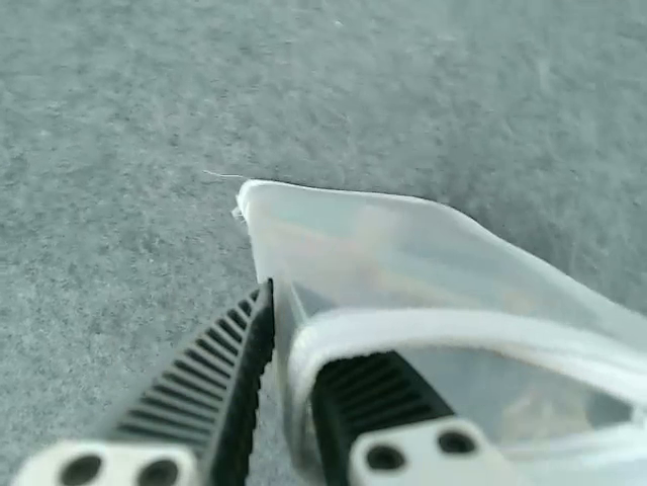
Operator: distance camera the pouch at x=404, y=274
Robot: It's about 11.5in away.
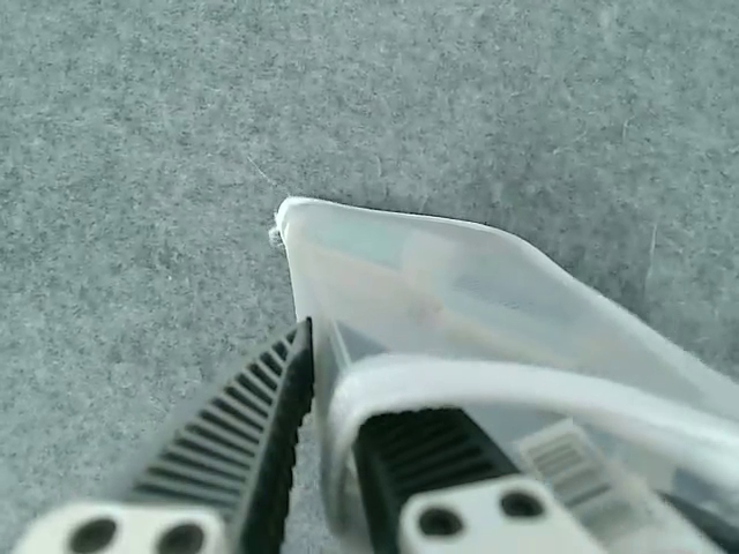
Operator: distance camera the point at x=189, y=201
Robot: It's about 12.4in away.
